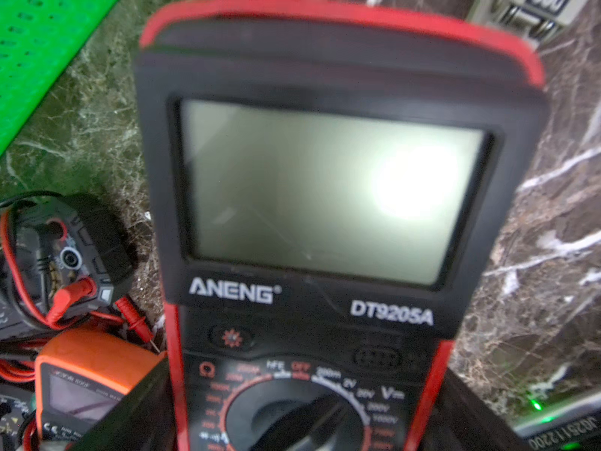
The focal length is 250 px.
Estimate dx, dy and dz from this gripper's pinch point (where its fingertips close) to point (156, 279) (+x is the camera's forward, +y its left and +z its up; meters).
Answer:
(0.087, 0.104, 0.014)

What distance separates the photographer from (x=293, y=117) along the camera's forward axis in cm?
4.7

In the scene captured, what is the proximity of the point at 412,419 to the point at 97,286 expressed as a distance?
0.172 metres

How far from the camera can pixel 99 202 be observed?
163mm

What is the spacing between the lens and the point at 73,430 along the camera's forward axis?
0.173 m

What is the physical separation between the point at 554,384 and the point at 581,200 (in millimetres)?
112

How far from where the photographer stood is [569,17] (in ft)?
0.302

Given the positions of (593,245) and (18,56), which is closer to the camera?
(18,56)

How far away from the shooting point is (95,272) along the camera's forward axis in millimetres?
147

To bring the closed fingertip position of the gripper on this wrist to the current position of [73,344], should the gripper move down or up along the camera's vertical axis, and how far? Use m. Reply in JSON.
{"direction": "down", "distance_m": 0.021}

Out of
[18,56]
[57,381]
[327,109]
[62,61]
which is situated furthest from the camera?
[57,381]

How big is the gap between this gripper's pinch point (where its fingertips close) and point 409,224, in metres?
0.071

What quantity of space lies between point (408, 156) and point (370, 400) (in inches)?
2.11

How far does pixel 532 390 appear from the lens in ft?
0.549

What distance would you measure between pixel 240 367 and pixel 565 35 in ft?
0.615

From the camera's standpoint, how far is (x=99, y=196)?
0.171 m

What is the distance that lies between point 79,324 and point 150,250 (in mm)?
69

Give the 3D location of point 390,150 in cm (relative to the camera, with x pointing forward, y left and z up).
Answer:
(4.8, -1.7, 1.3)

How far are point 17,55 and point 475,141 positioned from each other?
18.9cm

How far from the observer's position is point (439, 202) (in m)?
0.050

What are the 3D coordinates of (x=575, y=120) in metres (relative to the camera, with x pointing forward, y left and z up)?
(0.127, -0.136, 0.048)

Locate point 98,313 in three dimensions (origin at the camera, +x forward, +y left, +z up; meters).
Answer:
(0.175, 0.142, -0.058)

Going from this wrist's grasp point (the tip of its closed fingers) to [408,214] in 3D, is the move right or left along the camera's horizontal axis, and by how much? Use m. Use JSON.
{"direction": "right", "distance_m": 0.022}

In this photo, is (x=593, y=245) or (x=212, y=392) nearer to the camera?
(x=212, y=392)

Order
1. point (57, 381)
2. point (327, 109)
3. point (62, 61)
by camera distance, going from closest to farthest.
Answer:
point (327, 109) → point (62, 61) → point (57, 381)

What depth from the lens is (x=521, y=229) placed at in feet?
0.469

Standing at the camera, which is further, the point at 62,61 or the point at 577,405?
the point at 577,405
